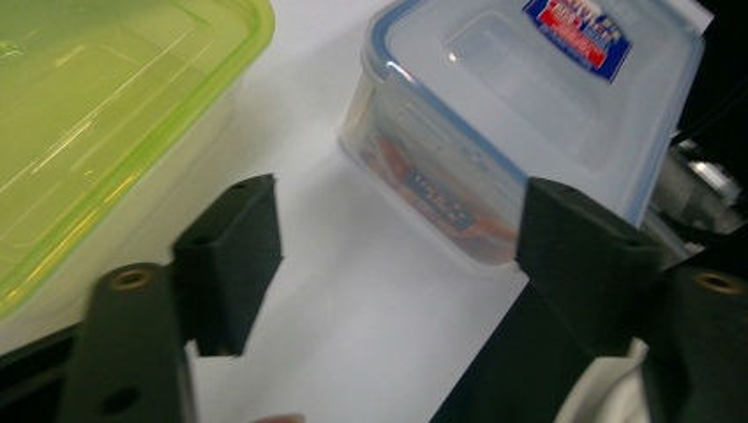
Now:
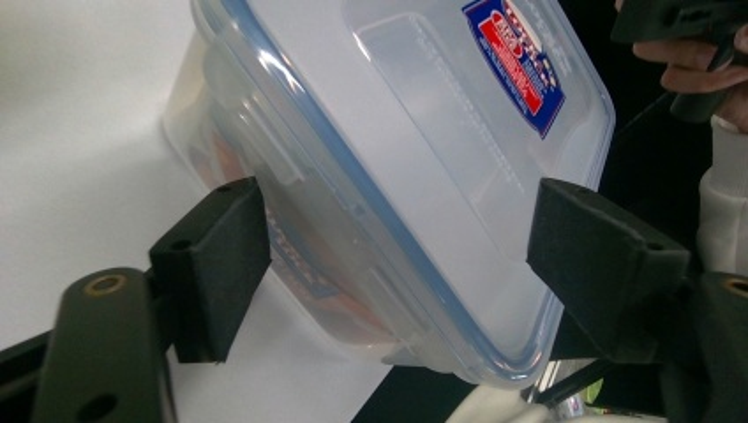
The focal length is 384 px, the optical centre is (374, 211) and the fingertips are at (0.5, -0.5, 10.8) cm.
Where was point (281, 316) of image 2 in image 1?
[435, 254]
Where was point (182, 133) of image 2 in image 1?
[354, 143]
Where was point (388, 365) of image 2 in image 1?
[525, 279]
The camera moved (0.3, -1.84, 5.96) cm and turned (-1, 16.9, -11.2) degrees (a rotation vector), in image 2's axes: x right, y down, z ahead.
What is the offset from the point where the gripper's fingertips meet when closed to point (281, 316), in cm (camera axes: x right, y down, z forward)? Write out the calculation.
Match in image 1: (435, 254)
Lens distortion: small
Without the rotation = (435, 254) rotated by (1, -16.9, 11.2) degrees = (313, 247)
Shift in y = 247 − 316 = -69 px
Pixels from centre = 247 − 211 = 36 px
Depth = (focal length × move down − pixels from centre × move ahead) ÷ shift = (384 × (-1.84) − 36 × 5.96) ÷ (-69) = (-706.56 − 214.56) ÷ (-69) = -921.12 ÷ (-69) = 13.3 cm
Right of the camera = (x − centre x) × depth ÷ focal length = (281 − 374) × 13.3 ÷ 384 = -3.2 cm
Down from the camera = (y − centre y) × depth ÷ focal length = (316 − 211) × 13.3 ÷ 384 = 3.6 cm
From the fingertips = (right, down, depth) − fingertips = (-3.2, 3.6, 13.3) − (0.5, -0.5, 10.8) = (-3.7, 4.1, 2.5) cm
Between the fingers? no
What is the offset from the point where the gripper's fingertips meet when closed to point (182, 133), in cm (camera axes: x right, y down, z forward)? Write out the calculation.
Match in image 1: (354, 143)
Lens distortion: small
Without the rotation = (354, 143) rotated by (1, -16.9, 11.2) degrees = (251, 118)
Shift in x = 251 − 182 = 69 px
Pixels from centre = 251 − 374 = -123 px
Depth = (focal length × move right − pixels from centre × move ahead) ÷ shift = (384 × 0.3 − (-123) × 5.96) ÷ 69 = (115.2 − (-733.08)) ÷ 69 = 848.28 ÷ 69 = 12.3 cm
Right of the camera = (x − centre x) × depth ÷ focal length = (182 − 374) × 12.3 ÷ 384 = -6.2 cm
Down from the camera = (y − centre y) × depth ÷ focal length = (133 − 211) × 12.3 ÷ 384 = -2.5 cm
From the fingertips = (right, down, depth) − fingertips = (-6.2, -2.5, 12.3) − (0.5, -0.5, 10.8) = (-6.7, -2.0, 1.5) cm
Between the fingers? no
